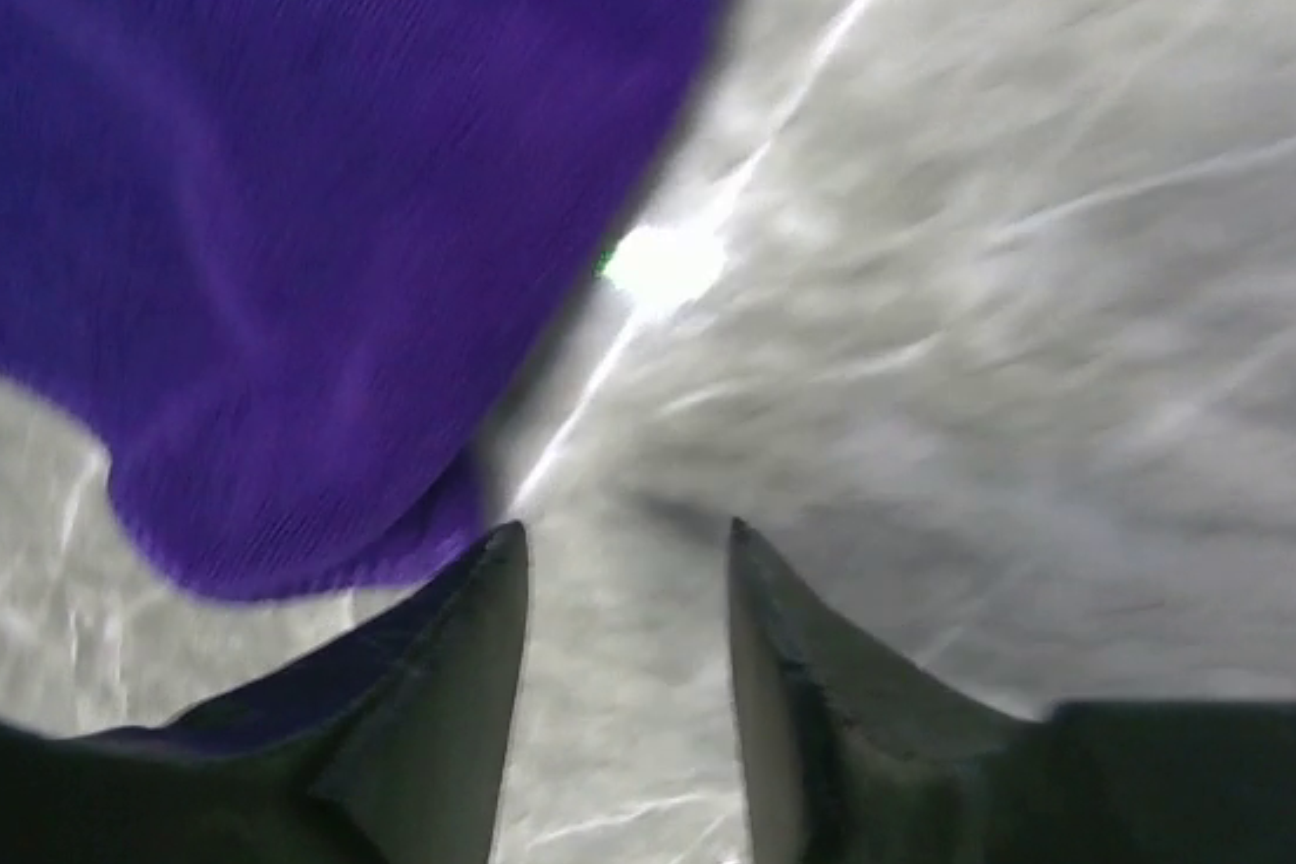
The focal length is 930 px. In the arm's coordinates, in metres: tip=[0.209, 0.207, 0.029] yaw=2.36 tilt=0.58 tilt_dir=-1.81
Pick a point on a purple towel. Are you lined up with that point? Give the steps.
Purple towel: at (259, 156)
Spot straight below the gripper: (663, 497)
Gap right in the image ≈ -0.072 m
Gap up in the image ≈ 0.058 m
Image right, in the arm's axes = (cos(yaw), sin(yaw)) = (cos(2.36), sin(2.36)) = (-0.710, 0.704)
Image up, in the arm's axes = (-sin(yaw), cos(yaw)) = (-0.704, -0.710)
Move = gap right × image right + gap up × image up = -0.072 × (-0.710, 0.704) + 0.058 × (-0.704, -0.710) = (0.010, -0.092) m
Target = tip + move = (0.209, 0.207) + (0.010, -0.092) = (0.219, 0.115) m
Distance to move = √(0.010² + (-0.092)²) = 0.093 m
Lined up (within 0.02 m)? 0.093 ≥ 0.02, so no
